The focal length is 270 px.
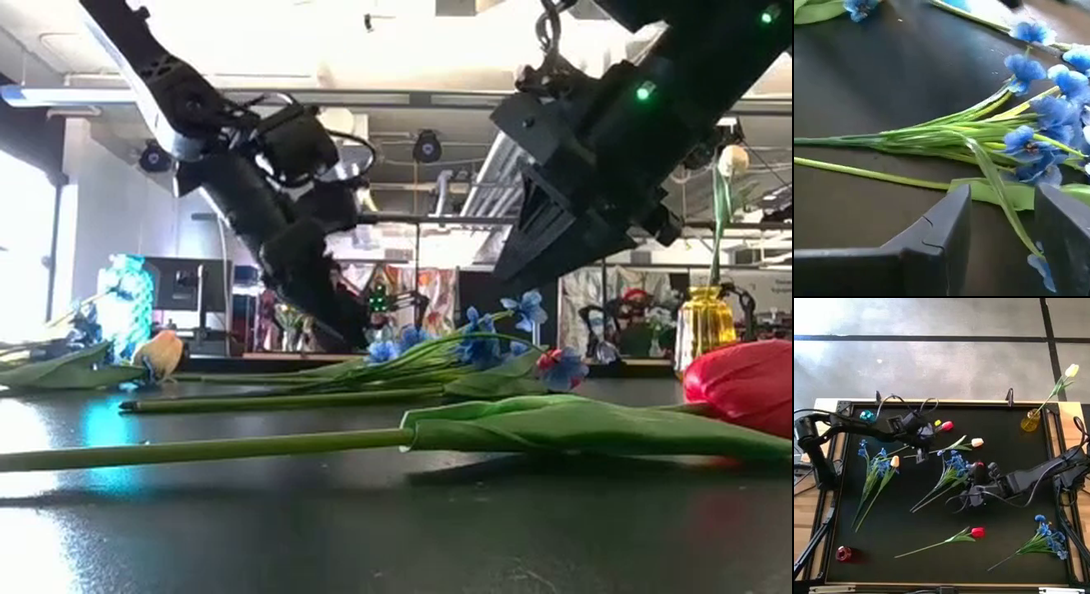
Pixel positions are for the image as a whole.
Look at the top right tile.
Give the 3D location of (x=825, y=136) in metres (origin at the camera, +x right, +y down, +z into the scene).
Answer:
(-0.097, -0.009, 0.245)

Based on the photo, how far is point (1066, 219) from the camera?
0.071 metres

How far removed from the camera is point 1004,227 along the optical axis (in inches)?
6.96

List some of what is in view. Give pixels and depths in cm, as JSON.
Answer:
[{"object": "blue spray", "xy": [1060, 123], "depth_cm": 16.4}]

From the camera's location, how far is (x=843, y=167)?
22.5 cm

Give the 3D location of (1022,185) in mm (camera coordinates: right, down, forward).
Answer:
(52, 24, 166)

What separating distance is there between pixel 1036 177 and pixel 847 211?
0.139 meters

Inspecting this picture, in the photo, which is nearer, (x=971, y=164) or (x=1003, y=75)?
(x=971, y=164)

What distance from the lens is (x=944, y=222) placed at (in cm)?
7.1

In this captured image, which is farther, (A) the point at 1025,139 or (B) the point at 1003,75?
(B) the point at 1003,75

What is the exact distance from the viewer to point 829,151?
237 millimetres

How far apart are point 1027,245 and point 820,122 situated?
20.1 centimetres

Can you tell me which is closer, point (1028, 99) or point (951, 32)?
point (1028, 99)

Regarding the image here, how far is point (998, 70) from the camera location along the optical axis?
239mm

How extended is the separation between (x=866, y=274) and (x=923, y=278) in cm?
1.0

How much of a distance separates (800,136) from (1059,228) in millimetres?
236

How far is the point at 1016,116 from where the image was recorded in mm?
189

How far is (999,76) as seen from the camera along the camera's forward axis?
9.27 inches
